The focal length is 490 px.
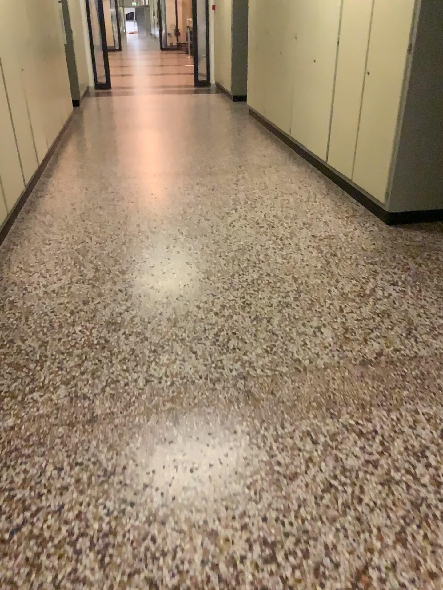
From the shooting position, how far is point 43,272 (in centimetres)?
294

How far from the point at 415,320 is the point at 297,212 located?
163cm

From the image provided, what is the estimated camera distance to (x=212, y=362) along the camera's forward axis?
2162mm

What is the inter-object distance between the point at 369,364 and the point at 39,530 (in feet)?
4.66

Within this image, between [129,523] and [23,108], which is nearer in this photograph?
[129,523]

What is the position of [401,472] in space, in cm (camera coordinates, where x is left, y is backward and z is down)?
(-60, -163, 61)

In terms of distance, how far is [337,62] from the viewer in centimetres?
400

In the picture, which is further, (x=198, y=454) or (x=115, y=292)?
(x=115, y=292)

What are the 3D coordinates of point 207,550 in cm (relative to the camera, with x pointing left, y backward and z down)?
(4, -139, 75)

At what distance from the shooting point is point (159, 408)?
1.91 meters

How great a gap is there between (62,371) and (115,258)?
3.73ft

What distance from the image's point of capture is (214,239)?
3354 mm

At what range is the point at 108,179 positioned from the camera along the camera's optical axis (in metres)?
4.58

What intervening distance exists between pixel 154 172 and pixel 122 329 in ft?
8.96

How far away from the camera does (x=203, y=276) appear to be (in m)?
2.87

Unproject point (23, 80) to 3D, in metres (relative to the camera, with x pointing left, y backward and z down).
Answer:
(1.62, -4.03, -1.71)

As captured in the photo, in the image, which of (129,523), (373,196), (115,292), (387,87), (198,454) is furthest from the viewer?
(373,196)

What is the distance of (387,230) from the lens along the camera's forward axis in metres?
3.46

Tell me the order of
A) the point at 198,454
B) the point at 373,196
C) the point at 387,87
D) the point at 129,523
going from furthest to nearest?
the point at 373,196 > the point at 387,87 > the point at 198,454 > the point at 129,523

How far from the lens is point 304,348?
2.25m

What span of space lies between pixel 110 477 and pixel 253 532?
0.50 metres

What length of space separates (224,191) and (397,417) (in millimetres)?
2849

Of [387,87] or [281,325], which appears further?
[387,87]
